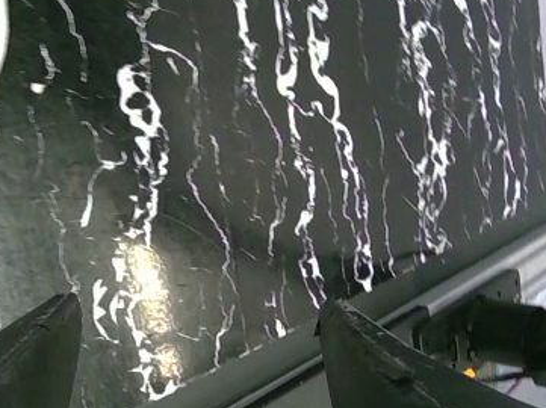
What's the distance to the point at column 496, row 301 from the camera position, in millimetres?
609 millimetres
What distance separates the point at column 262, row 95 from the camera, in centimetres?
41.9 centimetres
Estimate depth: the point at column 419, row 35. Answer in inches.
21.8 inches
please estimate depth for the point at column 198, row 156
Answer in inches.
14.9 inches
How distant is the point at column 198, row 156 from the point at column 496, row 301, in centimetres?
37.7 centimetres
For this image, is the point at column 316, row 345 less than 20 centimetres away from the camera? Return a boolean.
False
